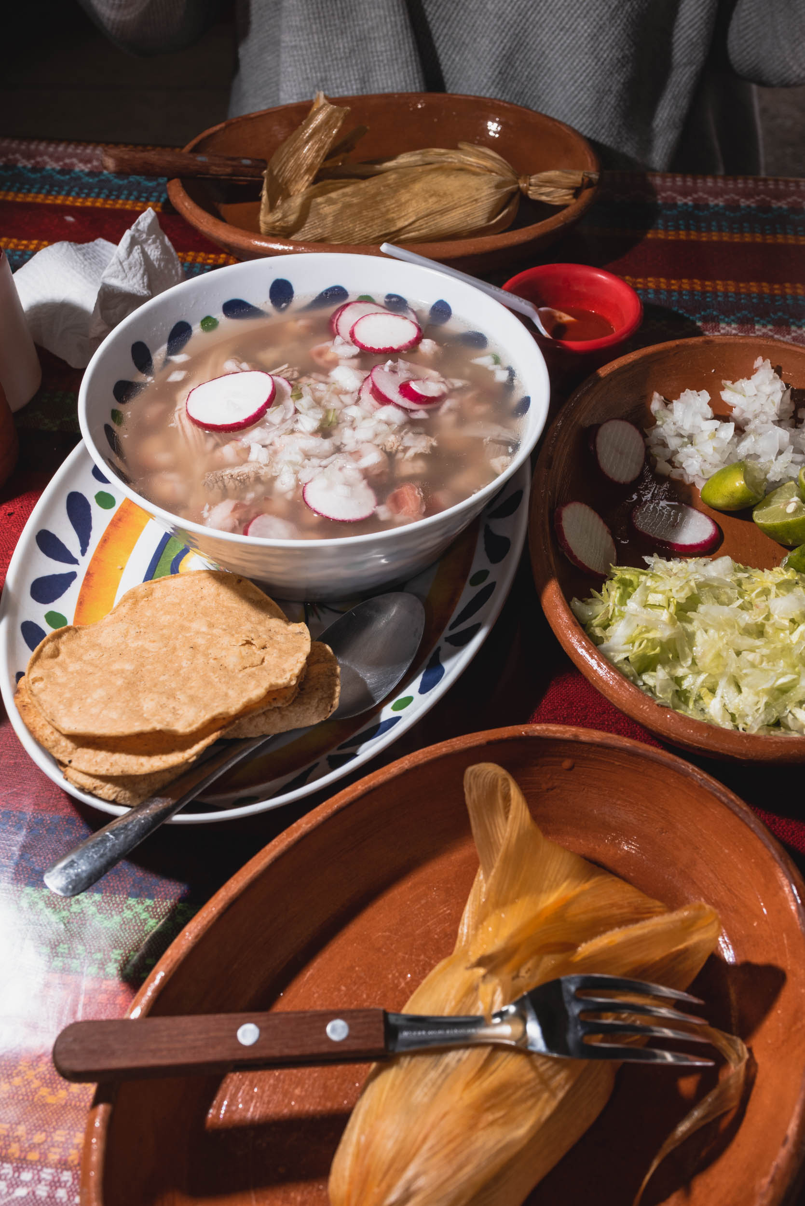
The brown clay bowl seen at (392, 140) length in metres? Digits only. 0.275
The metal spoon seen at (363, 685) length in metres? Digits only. 0.173
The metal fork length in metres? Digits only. 0.178
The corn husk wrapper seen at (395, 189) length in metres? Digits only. 0.193
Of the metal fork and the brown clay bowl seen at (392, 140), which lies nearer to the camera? metal fork
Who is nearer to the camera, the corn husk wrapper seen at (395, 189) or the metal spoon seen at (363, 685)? metal spoon
